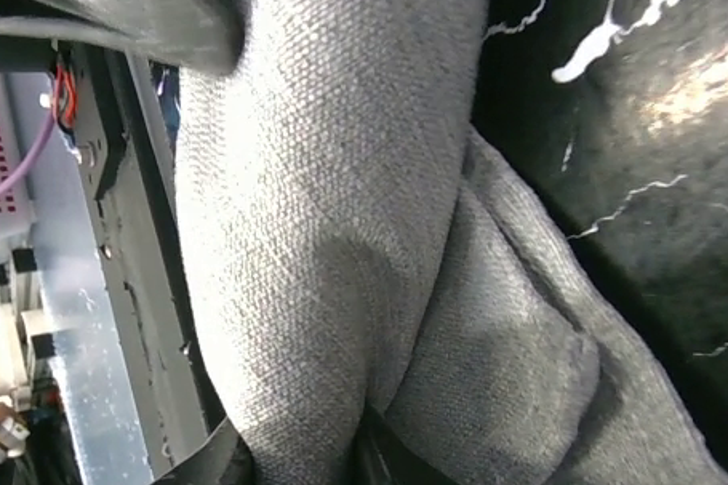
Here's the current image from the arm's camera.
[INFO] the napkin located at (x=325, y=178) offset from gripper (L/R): right by 3 millimeters
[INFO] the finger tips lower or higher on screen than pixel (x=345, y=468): higher
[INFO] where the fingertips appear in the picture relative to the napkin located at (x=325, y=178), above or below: below
